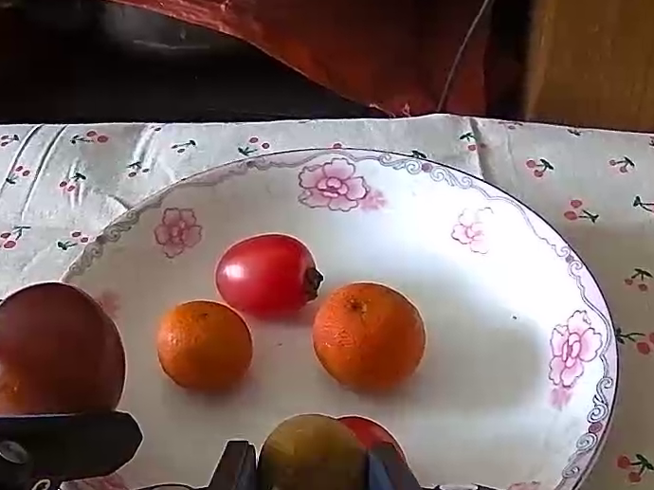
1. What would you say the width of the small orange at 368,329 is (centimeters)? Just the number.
3.4
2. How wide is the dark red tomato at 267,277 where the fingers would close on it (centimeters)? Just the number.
3.7
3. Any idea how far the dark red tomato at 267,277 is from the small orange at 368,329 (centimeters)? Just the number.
4.3
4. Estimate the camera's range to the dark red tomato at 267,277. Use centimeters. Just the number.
23.3
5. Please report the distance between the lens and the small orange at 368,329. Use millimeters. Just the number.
209
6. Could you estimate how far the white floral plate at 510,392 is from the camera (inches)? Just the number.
8.4
